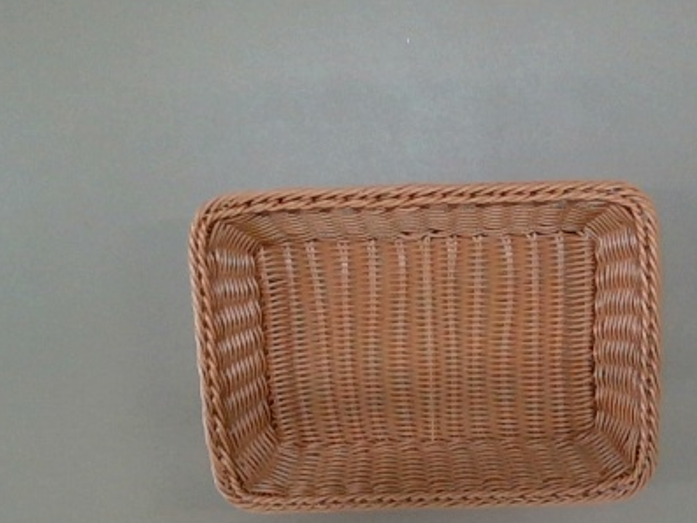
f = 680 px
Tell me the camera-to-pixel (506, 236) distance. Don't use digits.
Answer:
Fifty-five centimetres.
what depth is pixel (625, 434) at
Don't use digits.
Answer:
Fifty centimetres.
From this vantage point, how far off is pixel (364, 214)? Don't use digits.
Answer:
Fifty-two centimetres.
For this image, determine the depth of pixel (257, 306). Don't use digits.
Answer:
Fifty-seven centimetres.
